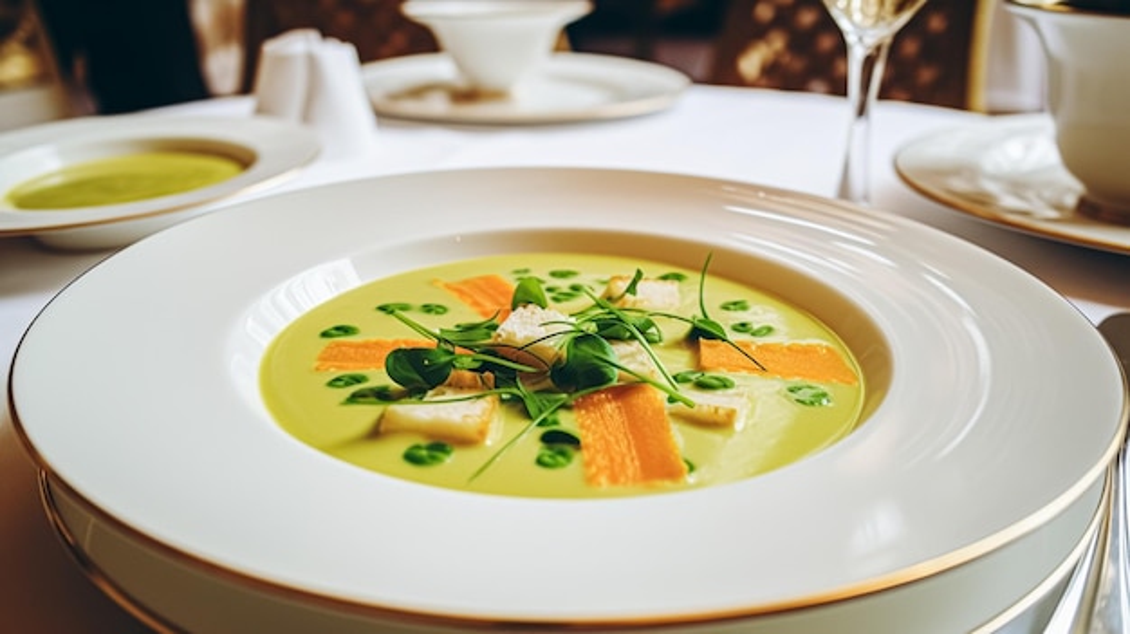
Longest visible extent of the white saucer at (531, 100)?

13.4 cm.

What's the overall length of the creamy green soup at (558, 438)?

14.0 cm.

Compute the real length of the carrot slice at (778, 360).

3.8 cm.

